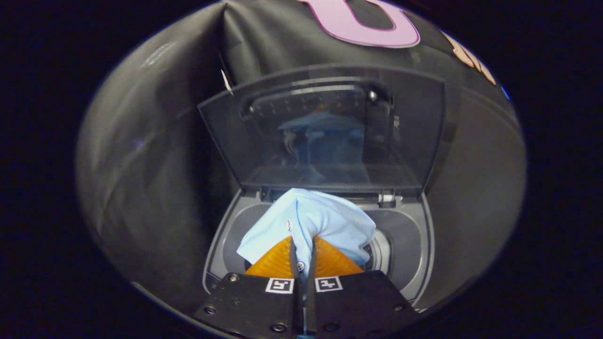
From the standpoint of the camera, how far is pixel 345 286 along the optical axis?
55mm

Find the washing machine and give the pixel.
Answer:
(409, 245)

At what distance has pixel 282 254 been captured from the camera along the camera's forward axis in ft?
0.33

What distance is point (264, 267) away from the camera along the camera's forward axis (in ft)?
0.27

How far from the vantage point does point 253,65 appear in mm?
231

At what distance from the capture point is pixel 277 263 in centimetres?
8.7

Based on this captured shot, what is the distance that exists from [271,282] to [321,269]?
36mm

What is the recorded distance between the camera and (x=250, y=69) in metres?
0.24

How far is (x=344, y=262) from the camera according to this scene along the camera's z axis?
0.09 metres

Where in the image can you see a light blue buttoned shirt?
(313, 221)

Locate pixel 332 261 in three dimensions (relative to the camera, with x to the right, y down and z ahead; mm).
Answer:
(19, 68, 90)

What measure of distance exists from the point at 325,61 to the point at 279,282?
0.35m

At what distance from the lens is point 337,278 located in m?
0.06

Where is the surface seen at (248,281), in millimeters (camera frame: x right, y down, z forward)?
(-29, 63, 58)
